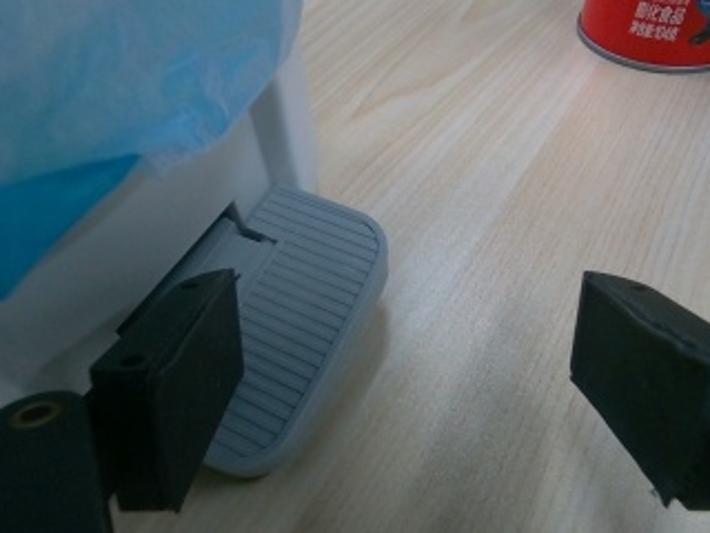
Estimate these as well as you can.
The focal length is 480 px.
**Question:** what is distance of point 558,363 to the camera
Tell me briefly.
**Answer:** Maybe 11.8 cm.

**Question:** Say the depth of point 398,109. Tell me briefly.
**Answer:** Roughly 18.9 cm.

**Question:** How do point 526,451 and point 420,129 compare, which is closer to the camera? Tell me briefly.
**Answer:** The nearer one is point 526,451.

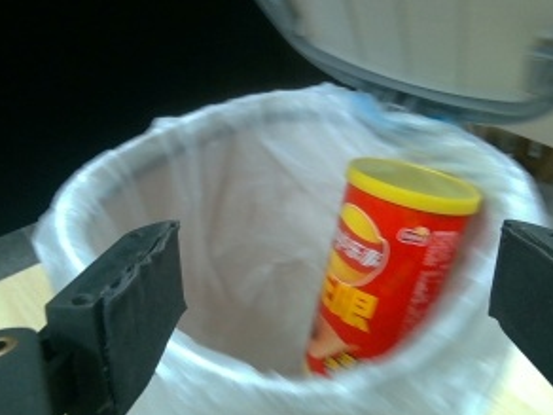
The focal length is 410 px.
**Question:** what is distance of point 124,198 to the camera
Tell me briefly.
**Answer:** Maybe 22.2 cm.

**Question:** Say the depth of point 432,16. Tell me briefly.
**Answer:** Roughly 20.3 cm.

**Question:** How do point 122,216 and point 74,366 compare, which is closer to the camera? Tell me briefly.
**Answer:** The nearer one is point 74,366.

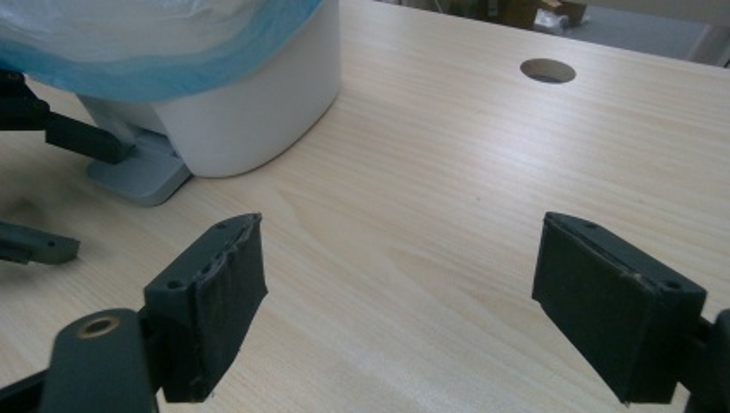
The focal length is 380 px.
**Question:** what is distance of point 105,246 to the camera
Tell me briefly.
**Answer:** Maybe 22.3 cm.

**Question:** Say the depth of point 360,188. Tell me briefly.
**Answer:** Roughly 25.1 cm.

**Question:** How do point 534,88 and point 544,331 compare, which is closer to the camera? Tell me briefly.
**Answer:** The nearer one is point 544,331.

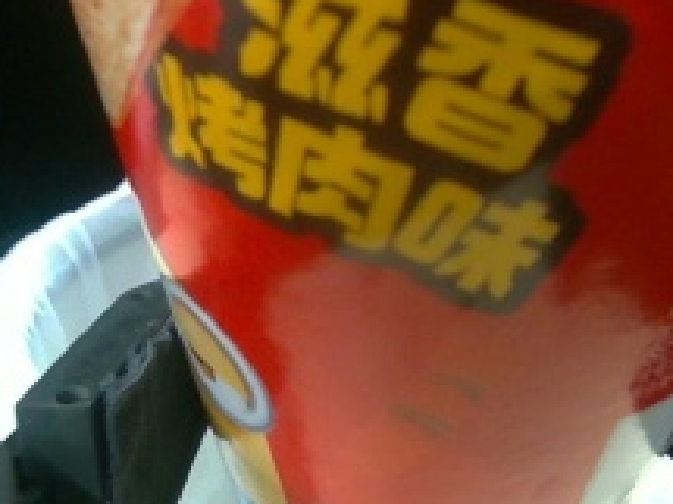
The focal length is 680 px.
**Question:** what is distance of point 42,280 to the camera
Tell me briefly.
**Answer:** Maybe 21.9 cm.

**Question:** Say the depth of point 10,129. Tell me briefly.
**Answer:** Roughly 112.6 cm.

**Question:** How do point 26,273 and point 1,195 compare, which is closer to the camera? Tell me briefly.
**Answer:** The nearer one is point 26,273.

